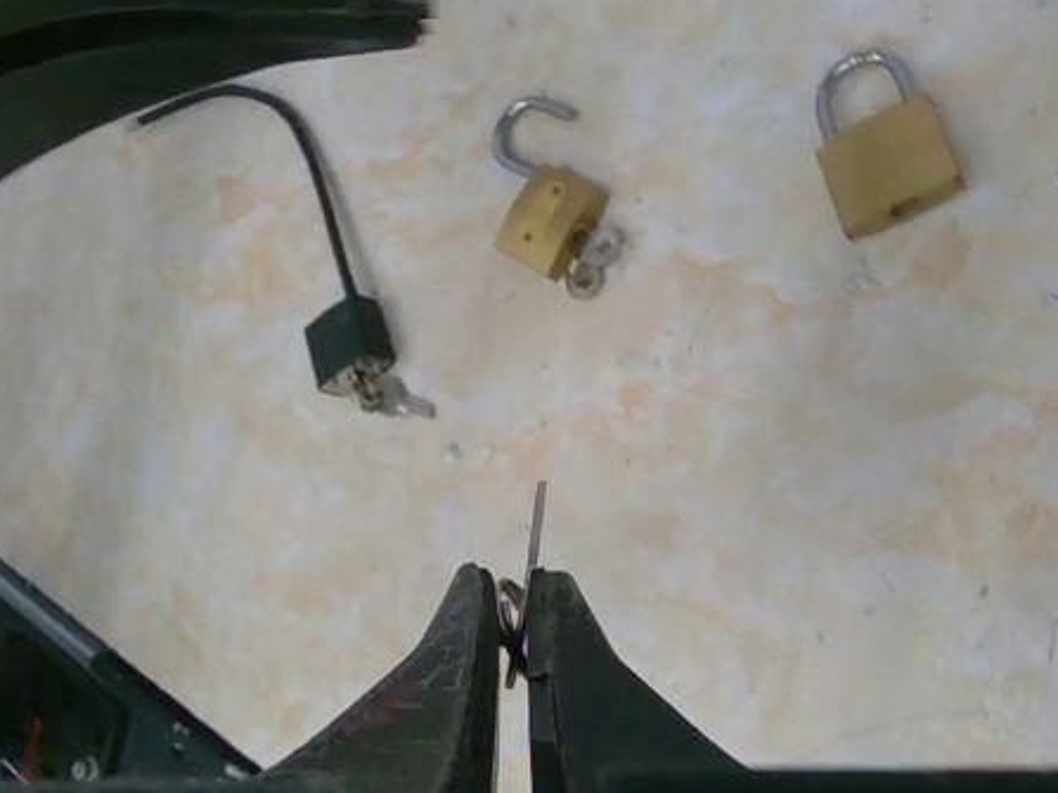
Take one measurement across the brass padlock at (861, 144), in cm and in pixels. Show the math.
Physical size ≈ 3.6 cm
Edge pixels: (819, 160), (938, 116)
Size in the image = √((938 − 819)² + (160 − 116)²) = 127 px
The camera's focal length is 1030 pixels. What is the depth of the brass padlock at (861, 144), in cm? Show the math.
Distance from the camera = focal length × physical size / size in the image = 1030 × 3.6 / 127 = 29.2 cm
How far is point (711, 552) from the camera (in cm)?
33.9
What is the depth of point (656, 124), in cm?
36.9
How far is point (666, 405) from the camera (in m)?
0.355
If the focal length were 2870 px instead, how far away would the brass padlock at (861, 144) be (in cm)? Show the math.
Distance from the camera = focal length × physical size / size in the image = 2870 × 3.6 / 127 = 81.4 cm
